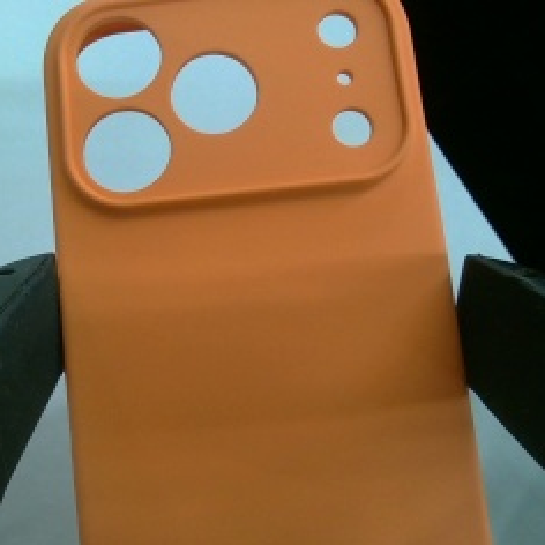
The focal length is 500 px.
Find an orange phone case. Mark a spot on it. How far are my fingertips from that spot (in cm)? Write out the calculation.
Where the fingertips would meet: pixel (250, 286), depth ~ 11.2 cm
Orange phone case: pixel (271, 428), depth ~ 8.5 cm
Forward = object depth - fingertip depth = 8.5 - 11.2 = -2.7 cm
Right of the fingertips ~ 0.1 cm
Down from the fingertips ~ 2.4 cm
Distance = sqrt(forward**2 + right**2 + down**2) = sqrt((-2.7)**2 + 0.1**2 + 2.4**2) = 3.6 cm
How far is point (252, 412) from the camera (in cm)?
8.5
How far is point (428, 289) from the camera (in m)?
0.088
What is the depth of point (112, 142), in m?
0.235
